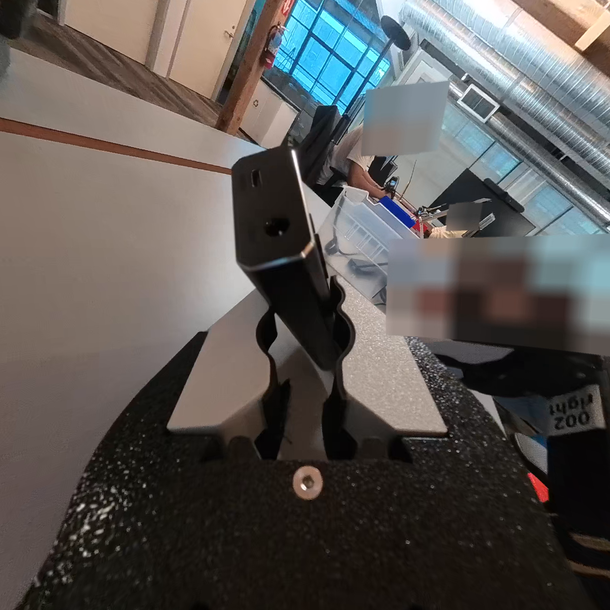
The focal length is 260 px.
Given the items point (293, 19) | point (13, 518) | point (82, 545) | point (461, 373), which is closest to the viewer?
point (82, 545)

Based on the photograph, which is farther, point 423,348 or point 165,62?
point 165,62

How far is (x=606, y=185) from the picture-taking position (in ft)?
12.824

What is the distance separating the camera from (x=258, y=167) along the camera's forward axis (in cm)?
8.3

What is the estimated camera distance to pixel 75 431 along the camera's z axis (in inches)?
4.19

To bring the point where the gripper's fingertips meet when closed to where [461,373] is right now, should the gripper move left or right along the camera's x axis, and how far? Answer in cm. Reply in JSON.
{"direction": "right", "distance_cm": 11.8}

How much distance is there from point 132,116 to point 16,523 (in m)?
0.439

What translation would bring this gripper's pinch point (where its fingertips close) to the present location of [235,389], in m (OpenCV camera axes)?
(-0.020, 0.039, -0.080)

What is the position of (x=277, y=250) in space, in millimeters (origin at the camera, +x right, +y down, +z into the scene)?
(-8, -16, 74)

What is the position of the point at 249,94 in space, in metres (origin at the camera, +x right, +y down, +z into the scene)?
(-0.663, -2.504, 3.044)

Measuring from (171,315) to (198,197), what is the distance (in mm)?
192

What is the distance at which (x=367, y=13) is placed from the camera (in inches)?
157.90

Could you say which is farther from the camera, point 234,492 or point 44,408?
point 44,408

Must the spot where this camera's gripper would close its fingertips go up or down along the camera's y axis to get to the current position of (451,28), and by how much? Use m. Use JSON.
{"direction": "up", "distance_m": 4.149}

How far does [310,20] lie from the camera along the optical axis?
175.00 inches

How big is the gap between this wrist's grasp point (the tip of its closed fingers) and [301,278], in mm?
71

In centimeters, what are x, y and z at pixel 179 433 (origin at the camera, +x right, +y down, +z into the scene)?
(-3.0, 3.1, 6.2)

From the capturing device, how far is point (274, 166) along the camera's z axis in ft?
0.269

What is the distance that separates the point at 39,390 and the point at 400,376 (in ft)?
0.478

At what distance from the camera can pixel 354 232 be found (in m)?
0.373

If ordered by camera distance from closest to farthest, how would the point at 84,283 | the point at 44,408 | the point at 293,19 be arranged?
the point at 44,408 → the point at 84,283 → the point at 293,19

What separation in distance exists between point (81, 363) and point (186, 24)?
16.369 ft

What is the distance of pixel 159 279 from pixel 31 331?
77 mm

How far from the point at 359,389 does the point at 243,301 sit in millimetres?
61

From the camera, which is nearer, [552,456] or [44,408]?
[44,408]

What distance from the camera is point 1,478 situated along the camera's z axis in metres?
0.088

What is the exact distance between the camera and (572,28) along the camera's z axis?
10.746 feet
